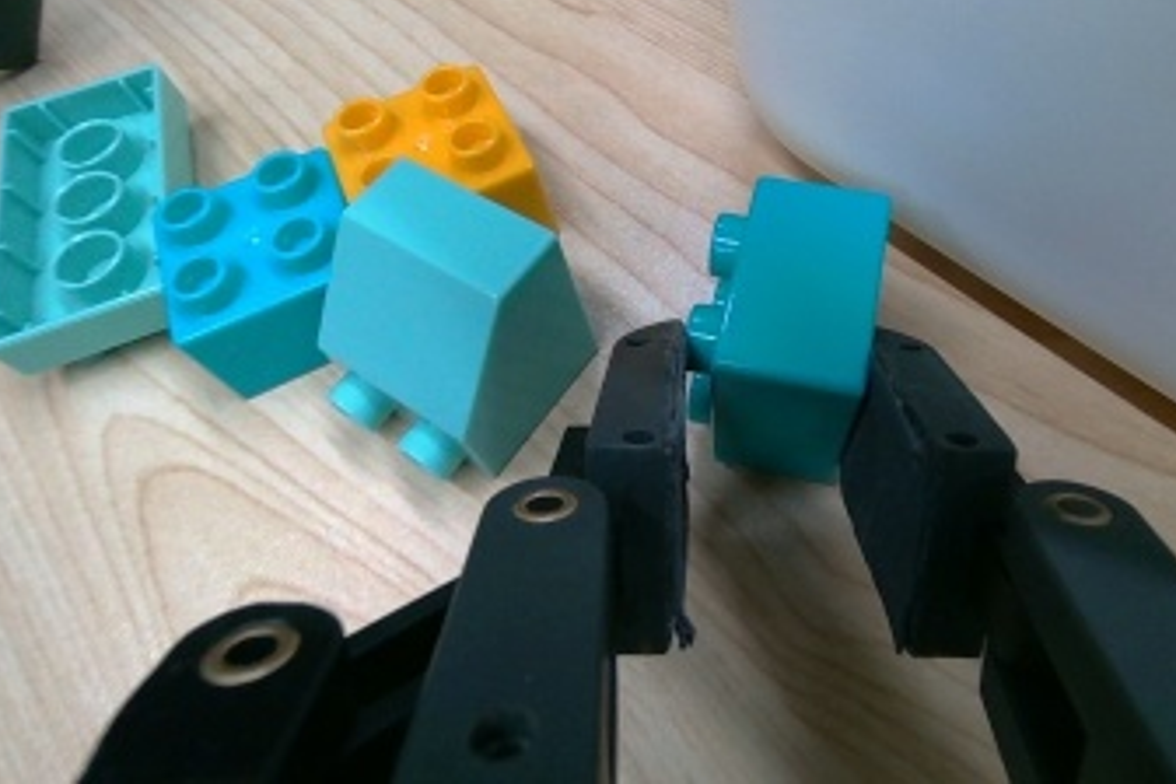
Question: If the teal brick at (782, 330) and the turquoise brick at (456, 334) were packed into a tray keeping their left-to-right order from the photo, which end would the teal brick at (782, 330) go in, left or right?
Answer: Right.

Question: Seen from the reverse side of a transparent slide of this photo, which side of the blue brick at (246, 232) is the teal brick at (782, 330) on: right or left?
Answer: Left.

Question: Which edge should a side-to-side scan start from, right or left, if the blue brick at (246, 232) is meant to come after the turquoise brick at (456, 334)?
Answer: Right.

